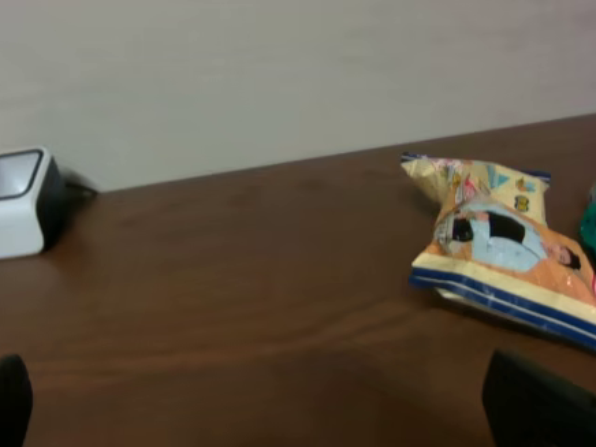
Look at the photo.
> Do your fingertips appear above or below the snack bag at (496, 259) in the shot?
Below
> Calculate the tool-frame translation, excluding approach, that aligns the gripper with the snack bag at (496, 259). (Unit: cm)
Right: 15.3 centimetres / down: 5.8 centimetres
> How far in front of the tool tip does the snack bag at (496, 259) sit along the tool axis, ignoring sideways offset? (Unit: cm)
17.5 centimetres
